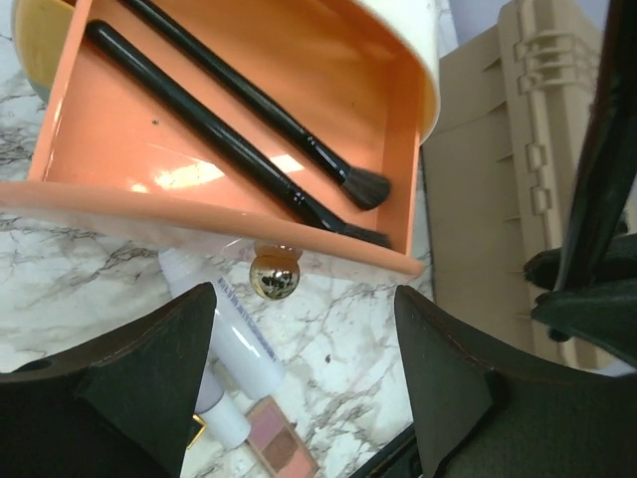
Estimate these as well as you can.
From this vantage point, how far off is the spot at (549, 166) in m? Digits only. 0.431
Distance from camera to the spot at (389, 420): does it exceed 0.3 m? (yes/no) yes
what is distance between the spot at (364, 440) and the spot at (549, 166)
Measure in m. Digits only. 0.385
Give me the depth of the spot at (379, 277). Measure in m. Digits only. 0.201
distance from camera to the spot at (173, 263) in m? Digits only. 0.318
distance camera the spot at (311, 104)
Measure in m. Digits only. 0.229
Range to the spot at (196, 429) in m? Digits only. 0.325
